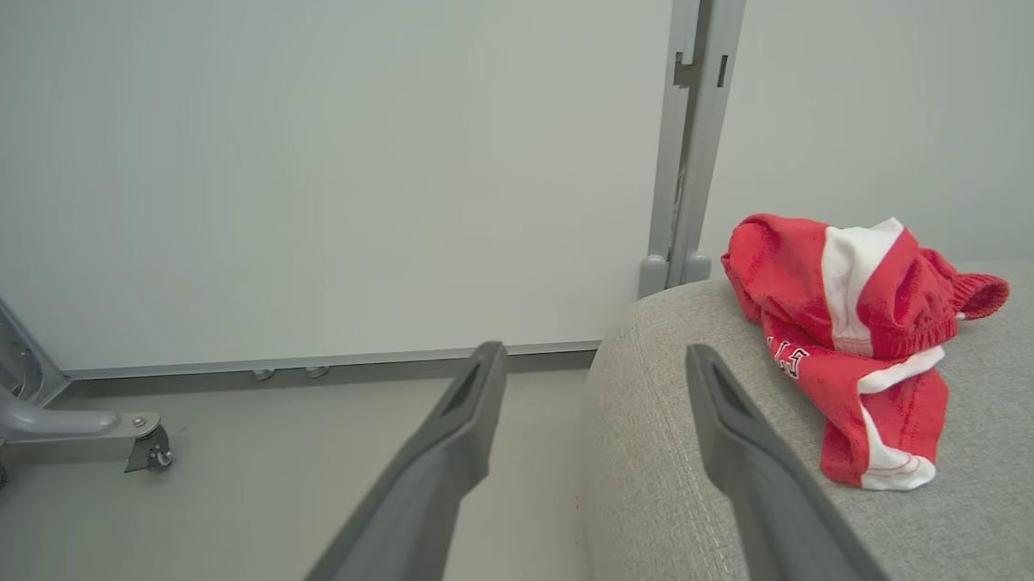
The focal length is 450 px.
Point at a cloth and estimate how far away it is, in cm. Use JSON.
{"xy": [856, 299], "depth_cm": 25.3}
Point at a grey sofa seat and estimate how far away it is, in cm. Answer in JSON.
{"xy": [1019, 549], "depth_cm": 19.2}
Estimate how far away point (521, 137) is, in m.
0.593
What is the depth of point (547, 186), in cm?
63.4
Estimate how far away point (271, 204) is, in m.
0.608
